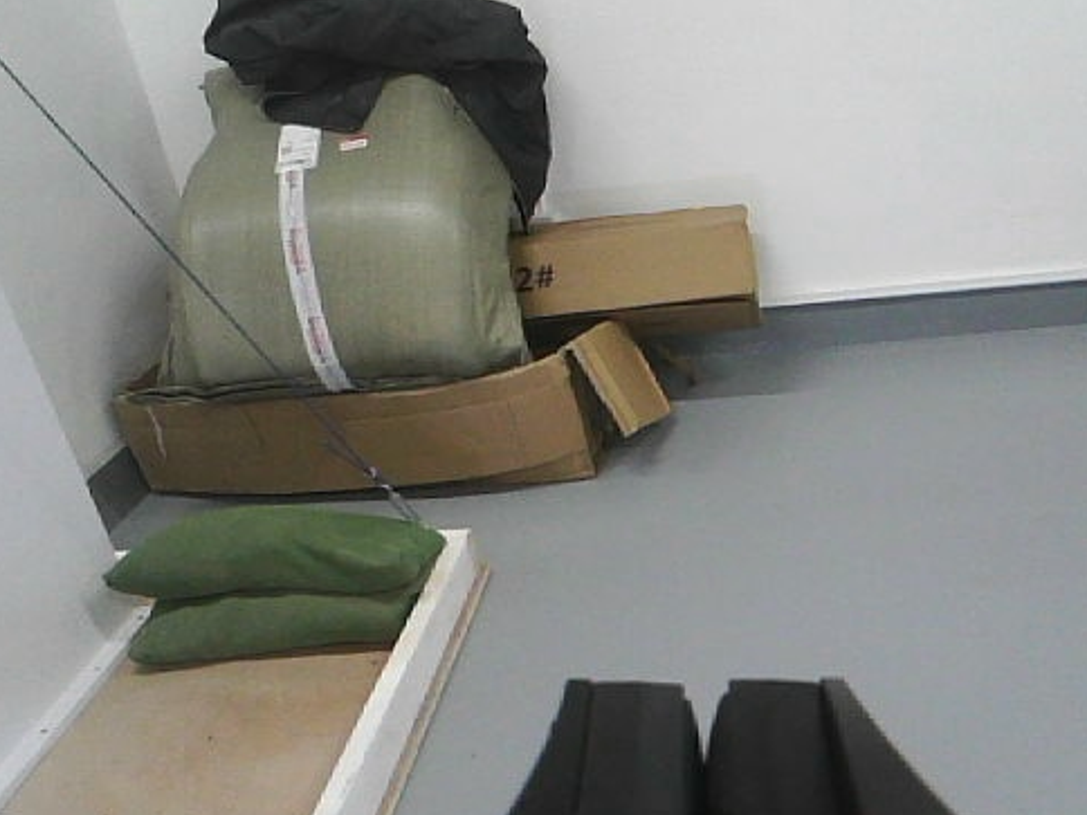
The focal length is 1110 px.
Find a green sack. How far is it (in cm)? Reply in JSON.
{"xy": [239, 548], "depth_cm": 162.9}
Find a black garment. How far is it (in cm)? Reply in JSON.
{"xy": [317, 32], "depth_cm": 197.4}
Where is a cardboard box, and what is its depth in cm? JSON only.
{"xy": [522, 425], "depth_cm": 200.7}
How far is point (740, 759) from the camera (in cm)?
11.9
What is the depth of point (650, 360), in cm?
246.9
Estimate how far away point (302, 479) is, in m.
2.120
